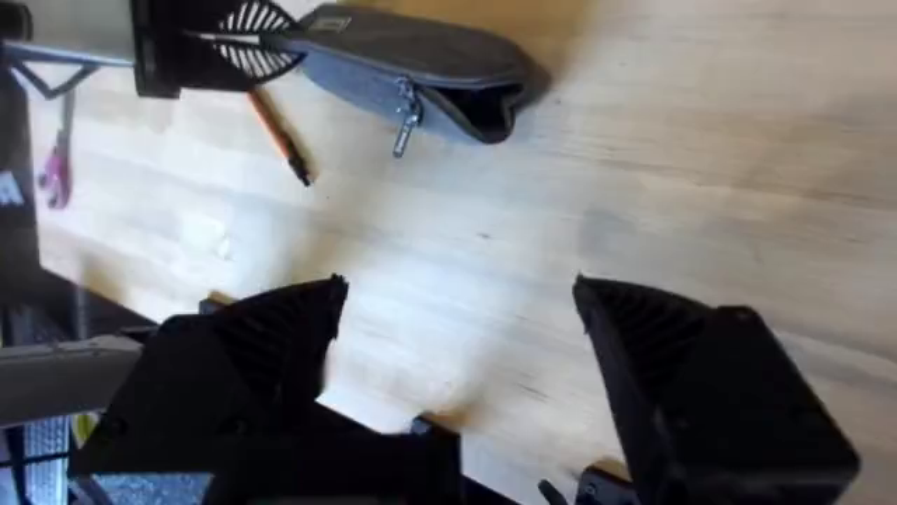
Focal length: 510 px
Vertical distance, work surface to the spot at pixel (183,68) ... 146 millimeters
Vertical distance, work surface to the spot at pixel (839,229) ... 0 millimeters
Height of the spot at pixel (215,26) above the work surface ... 123 millimeters
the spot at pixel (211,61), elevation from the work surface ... 128 millimeters
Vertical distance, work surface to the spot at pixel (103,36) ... 191 millimeters
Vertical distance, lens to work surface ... 394 millimeters
